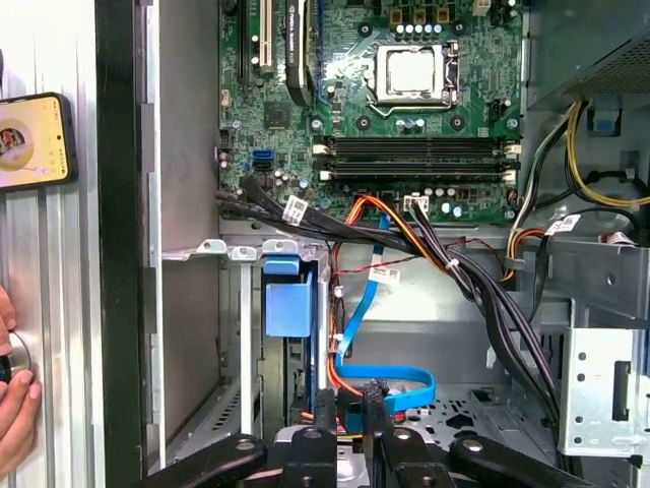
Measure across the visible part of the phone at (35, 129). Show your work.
Actual size ≈ 8.0 cm
Endpoints: (33, 94), (39, 186)
Apparent size = sqrt((39 - 33)^2 + (186 - 94)^2) = 92 px
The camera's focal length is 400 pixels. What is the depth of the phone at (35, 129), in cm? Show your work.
Distance from the camera = focal length * actual size / apparent size = 400 * 8.0 / 92 = 34.8 cm
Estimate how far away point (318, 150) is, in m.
0.31
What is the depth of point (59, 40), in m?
0.36
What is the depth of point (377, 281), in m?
0.29
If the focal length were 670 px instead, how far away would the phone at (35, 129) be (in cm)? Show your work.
Distance from the camera = focal length * actual size / apparent size = 670 * 8.0 / 92 = 58.3 cm
